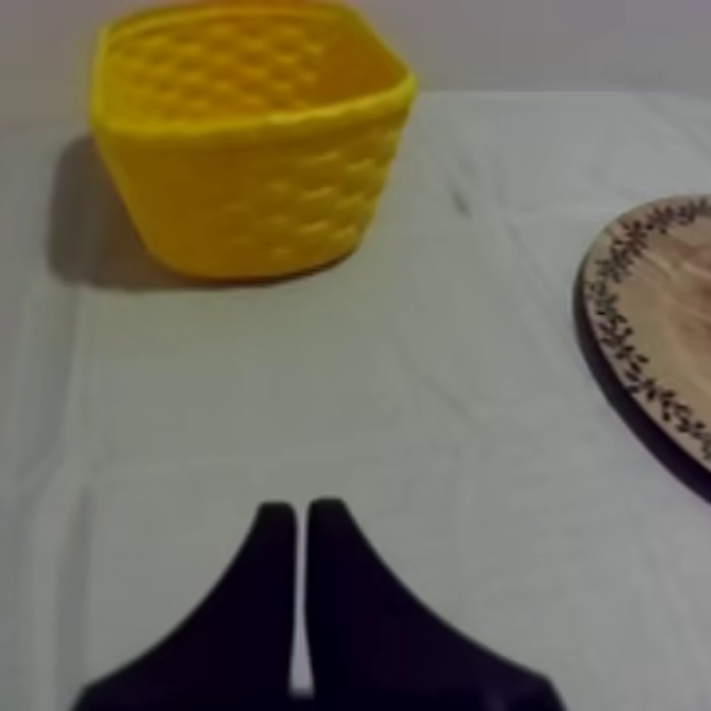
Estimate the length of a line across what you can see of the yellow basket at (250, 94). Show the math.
True size: about 16.9 cm
Edge pixels: (99, 144), (398, 137)
Apparent size = sqrt((398 - 99)^2 + (144 - 137)^2) = 299 px
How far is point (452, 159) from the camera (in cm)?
57.4
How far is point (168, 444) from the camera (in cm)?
37.2
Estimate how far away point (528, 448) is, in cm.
36.2
